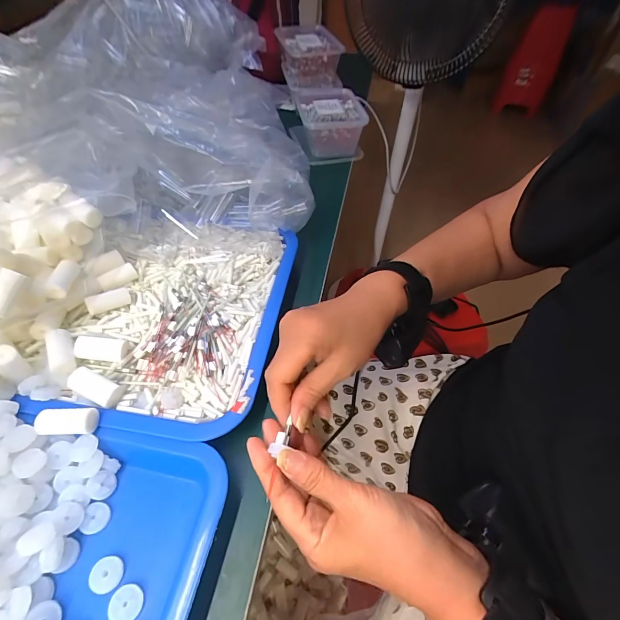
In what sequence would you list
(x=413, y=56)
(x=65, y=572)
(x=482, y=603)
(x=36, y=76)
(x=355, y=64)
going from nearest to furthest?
(x=482, y=603), (x=65, y=572), (x=36, y=76), (x=413, y=56), (x=355, y=64)

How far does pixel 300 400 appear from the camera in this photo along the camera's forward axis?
0.26 meters

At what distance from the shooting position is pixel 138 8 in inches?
23.65

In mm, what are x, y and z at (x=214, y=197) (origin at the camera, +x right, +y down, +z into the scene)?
(-114, -134, 404)

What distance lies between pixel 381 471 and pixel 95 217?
45.6 centimetres

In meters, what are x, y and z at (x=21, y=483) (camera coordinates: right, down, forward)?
(-0.214, 0.129, 0.251)

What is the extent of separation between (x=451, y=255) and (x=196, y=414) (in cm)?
28.5

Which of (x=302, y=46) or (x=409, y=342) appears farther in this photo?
(x=302, y=46)

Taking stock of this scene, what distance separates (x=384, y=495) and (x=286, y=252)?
296mm

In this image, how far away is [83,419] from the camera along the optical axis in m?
0.27

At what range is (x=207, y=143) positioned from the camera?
393 mm

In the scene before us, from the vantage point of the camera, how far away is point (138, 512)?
10.62 inches

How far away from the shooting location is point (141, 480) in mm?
282

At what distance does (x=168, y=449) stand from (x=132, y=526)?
6.1 centimetres

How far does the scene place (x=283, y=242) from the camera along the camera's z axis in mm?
444

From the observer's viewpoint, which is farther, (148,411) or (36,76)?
(36,76)

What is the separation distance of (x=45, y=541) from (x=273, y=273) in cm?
30.2

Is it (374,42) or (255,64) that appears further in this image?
(374,42)

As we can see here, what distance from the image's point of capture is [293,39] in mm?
654

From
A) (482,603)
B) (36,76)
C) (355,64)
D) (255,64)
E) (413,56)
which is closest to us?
(482,603)

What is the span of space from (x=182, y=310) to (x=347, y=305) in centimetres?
18.2

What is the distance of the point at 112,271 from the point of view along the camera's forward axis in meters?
0.38

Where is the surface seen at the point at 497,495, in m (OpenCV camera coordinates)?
(0.134, 0.132, 0.241)
